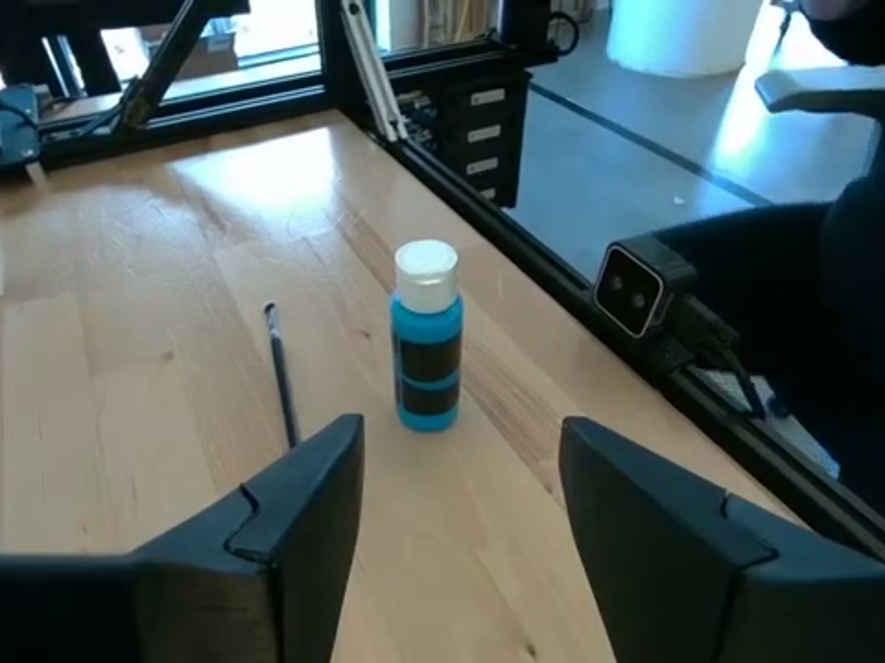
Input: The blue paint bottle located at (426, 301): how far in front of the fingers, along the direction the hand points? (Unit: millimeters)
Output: 151 mm
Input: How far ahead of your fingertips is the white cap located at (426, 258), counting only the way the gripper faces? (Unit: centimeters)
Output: 15.6 cm
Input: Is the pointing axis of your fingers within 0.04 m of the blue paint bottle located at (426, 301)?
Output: yes
